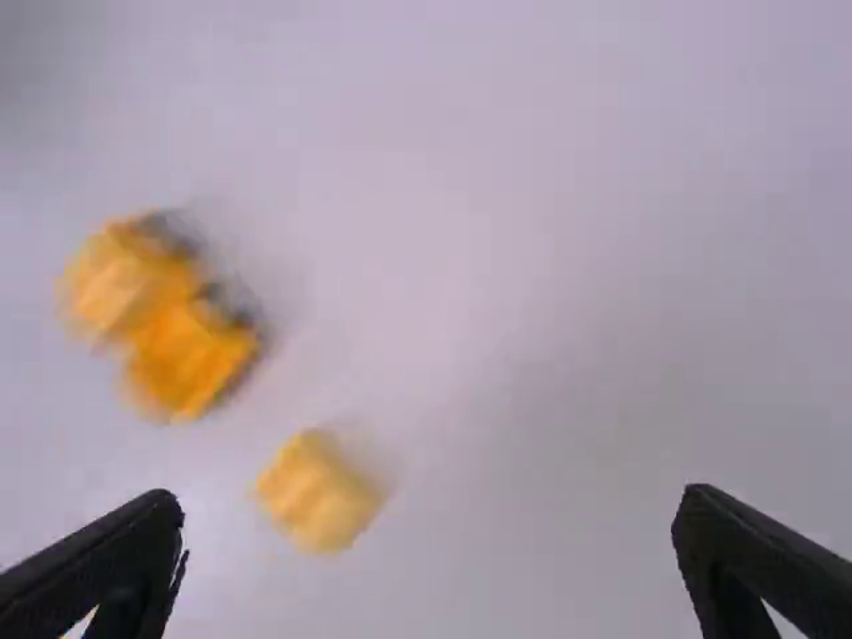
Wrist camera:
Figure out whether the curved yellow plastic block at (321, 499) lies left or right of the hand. left
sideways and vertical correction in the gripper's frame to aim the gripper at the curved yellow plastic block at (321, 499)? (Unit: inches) 1.8 to the left, then 3.5 down
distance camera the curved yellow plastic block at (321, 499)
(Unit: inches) 8.6
